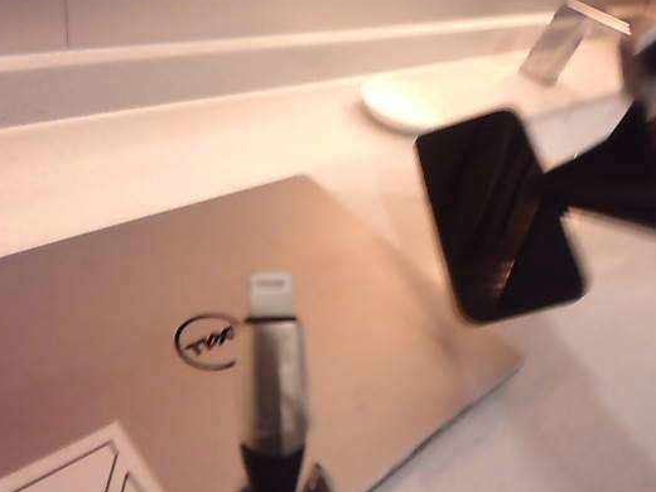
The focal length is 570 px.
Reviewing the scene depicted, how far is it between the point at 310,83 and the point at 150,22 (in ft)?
0.657

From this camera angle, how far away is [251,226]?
1.321 ft

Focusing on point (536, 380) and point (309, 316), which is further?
point (536, 380)

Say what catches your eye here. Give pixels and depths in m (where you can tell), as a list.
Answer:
- charging cable (271, 375)
- closed laptop (93, 382): 0.283 m

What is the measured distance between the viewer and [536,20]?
0.901 meters

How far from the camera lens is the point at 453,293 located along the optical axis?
0.351 metres

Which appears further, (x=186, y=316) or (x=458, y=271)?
(x=458, y=271)

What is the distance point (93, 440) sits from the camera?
0.261 metres

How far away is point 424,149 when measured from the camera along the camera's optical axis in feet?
1.352

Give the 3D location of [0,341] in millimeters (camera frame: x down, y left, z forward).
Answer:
(47, 163, 290)

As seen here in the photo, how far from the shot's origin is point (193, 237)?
380 millimetres

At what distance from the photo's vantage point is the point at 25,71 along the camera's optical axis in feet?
1.466

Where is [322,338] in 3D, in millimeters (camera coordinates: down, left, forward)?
(55, 3, 335)

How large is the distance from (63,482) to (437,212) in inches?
10.34

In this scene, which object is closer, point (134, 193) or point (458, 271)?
point (458, 271)

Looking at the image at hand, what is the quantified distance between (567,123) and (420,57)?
0.210 m

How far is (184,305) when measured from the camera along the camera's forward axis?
333 millimetres

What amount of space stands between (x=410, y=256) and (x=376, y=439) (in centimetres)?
18.7
